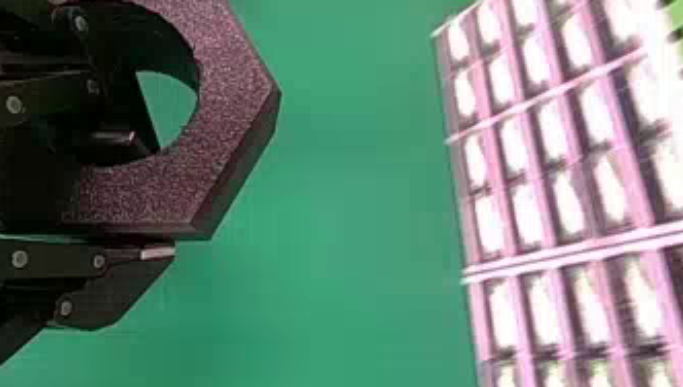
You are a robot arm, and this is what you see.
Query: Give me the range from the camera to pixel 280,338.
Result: Approximately 32.2 cm.
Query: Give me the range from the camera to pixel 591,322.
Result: Approximately 37.0 cm.
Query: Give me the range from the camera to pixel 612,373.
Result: Approximately 34.9 cm.
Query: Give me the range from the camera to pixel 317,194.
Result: Approximately 38.5 cm.
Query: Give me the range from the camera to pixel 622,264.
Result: Approximately 36.1 cm.
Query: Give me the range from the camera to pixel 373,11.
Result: Approximately 51.1 cm.
